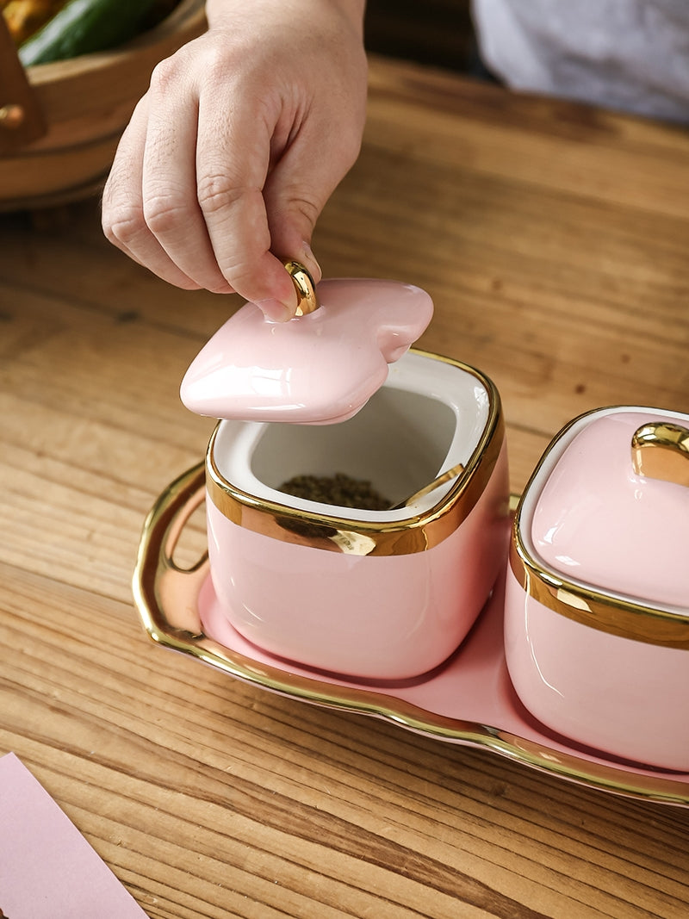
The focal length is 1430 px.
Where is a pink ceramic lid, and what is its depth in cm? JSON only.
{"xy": [307, 356], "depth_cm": 42.9}
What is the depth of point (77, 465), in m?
0.590
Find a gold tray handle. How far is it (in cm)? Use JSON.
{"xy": [164, 567], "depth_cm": 50.8}
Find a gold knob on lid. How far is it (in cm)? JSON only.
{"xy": [302, 288], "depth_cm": 44.2}
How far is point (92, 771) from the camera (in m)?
0.471
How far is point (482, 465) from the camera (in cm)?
45.0
